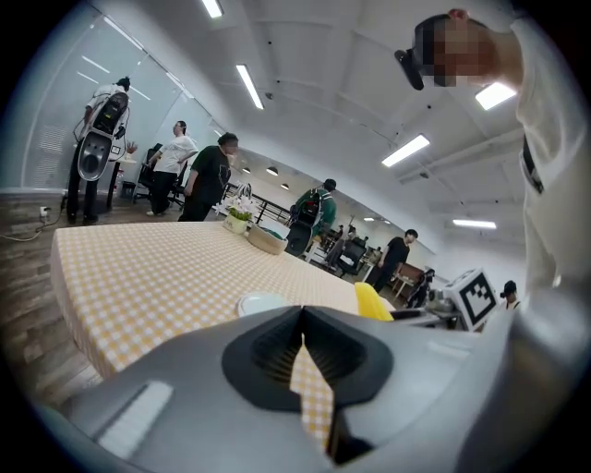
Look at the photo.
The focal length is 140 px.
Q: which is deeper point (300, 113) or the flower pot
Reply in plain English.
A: Of point (300, 113) and the flower pot, the one farther from the camera is point (300, 113).
